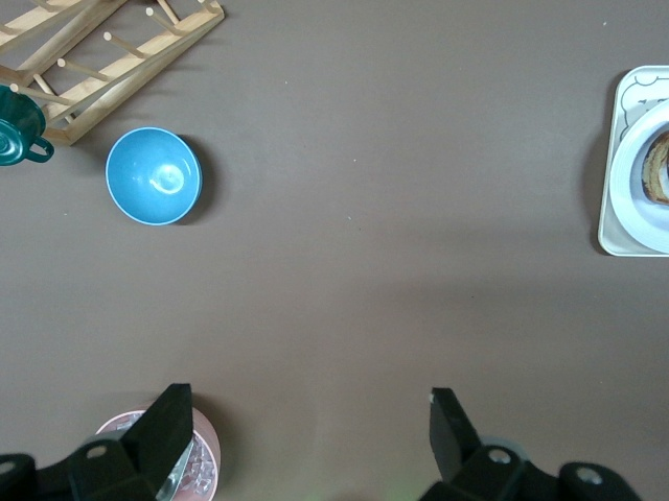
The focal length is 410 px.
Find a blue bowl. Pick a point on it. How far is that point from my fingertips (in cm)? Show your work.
Where the fingertips would meet: pixel (312, 408), depth ≈ 16.4 cm
Blue bowl: pixel (153, 175), depth ≈ 59.8 cm
Forward = object depth - fingertip depth = 59.8 - 16.4 = 43.4 cm
Right of the fingertips ≈ -26.3 cm
Down from the fingertips ≈ -18.0 cm
Straight-line distance = sqrt(forward^2 + right^2 + down^2) = sqrt(43.4^2 + (-26.3)^2 + (-18.0)^2) = 53.8 cm
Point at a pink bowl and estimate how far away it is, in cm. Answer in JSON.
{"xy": [204, 459], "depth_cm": 63.6}
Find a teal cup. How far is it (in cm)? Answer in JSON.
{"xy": [16, 141], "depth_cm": 46.8}
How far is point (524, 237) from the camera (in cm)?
60.9
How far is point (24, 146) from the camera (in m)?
0.475
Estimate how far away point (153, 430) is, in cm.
11.9
